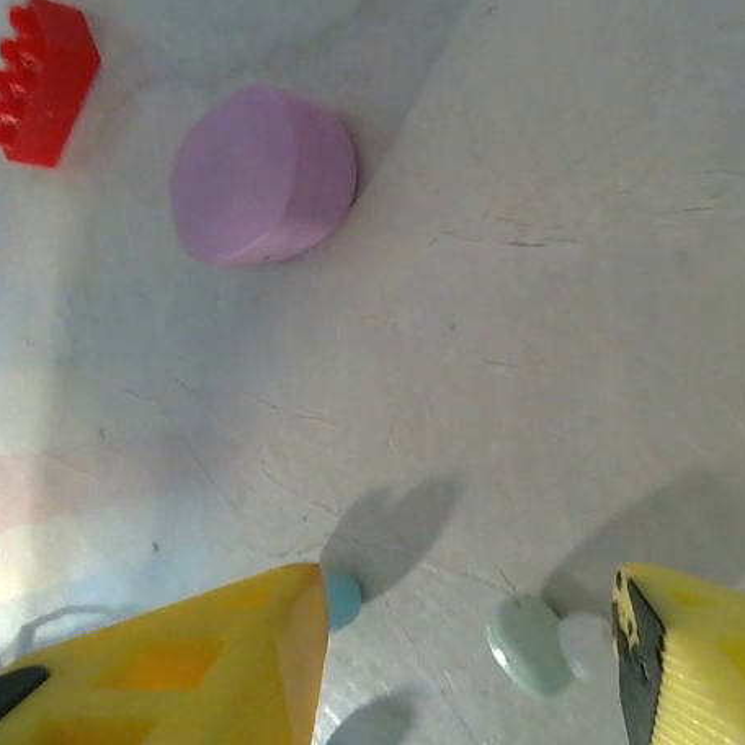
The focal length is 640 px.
To get the red brick @ (41, 80) more centred, should the arm rotate the camera a bit left?

Yes

Which way should I slide the picture under the crop box to centre the red brick @ (41, 80), right or left?

Right

To blur out the loose mint earbud @ (526, 644) for privacy, which half of the image should I blur, right or left?

Right

With image rows numbered from the top starting at zero, is the row number of the red brick @ (41, 80) smaller than that of the loose mint earbud @ (526, 644)?

Yes

Which image half, right or left, should the arm drop a lid in so it is on the other side from the loose mint earbud @ (526, 644)?

Left

